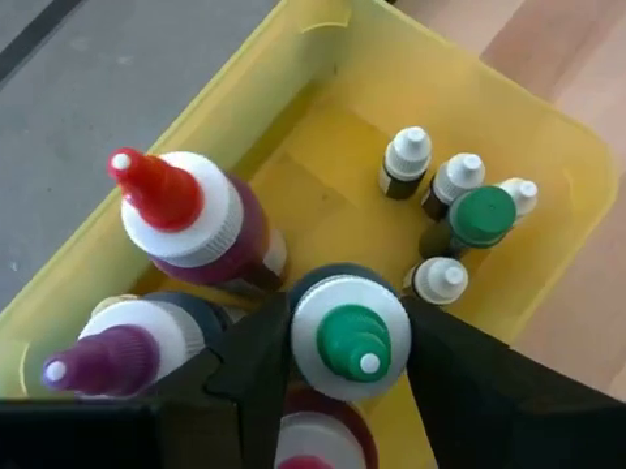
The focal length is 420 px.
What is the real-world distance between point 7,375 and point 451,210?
0.510 feet

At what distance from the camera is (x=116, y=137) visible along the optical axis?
3.716 ft

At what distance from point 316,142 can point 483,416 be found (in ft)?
0.524

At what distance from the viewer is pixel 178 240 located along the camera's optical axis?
0.327ft

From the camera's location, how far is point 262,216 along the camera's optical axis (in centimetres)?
13.1

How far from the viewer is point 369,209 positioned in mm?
198

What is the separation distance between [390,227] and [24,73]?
140.7 centimetres

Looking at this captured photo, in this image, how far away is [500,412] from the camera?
0.061 metres

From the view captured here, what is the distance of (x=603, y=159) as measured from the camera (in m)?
0.131

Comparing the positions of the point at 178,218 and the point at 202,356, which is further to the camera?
the point at 178,218

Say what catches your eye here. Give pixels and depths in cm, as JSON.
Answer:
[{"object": "green-capped bottle", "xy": [352, 334], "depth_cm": 8.5}, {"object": "purple-capped bottle", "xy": [115, 365], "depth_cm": 8.3}, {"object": "red-capped bottle", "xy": [193, 215], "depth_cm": 9.8}]

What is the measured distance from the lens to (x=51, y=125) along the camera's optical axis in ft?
3.787

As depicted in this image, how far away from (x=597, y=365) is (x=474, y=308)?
6.2cm

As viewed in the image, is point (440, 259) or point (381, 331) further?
point (440, 259)

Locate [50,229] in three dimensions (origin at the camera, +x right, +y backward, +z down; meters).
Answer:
(-0.683, -1.081, -0.012)

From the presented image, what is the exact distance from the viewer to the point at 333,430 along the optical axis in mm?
109

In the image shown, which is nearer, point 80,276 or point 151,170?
point 151,170

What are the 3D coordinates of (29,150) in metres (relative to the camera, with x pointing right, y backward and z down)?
(-0.779, -1.140, -0.231)
